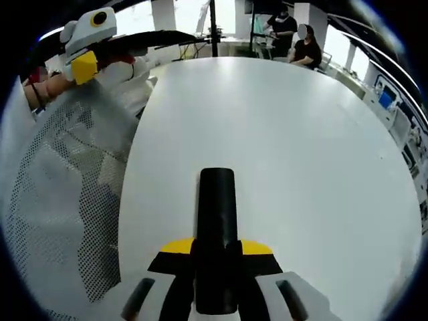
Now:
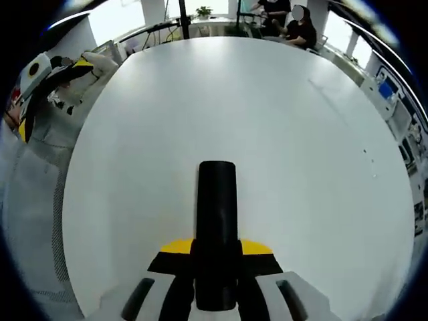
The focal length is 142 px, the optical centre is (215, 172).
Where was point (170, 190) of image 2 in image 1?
[298, 185]
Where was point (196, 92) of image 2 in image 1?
[276, 108]
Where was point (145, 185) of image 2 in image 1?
[275, 183]
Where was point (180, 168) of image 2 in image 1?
[299, 168]
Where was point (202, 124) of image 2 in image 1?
[297, 135]
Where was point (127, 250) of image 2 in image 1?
hidden
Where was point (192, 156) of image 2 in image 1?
[303, 159]
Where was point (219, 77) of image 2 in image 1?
[284, 97]
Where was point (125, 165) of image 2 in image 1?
[242, 164]
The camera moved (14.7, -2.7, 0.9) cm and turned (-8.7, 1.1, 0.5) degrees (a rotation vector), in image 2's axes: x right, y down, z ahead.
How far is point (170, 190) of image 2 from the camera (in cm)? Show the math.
Same point in image 1: (298, 185)
Lens distortion: too large to triangulate
Depth by eye ≈ 14.6 cm
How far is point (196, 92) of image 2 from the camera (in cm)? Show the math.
Same point in image 1: (276, 108)
Lens distortion: too large to triangulate
Depth by eye ≈ 21.2 cm
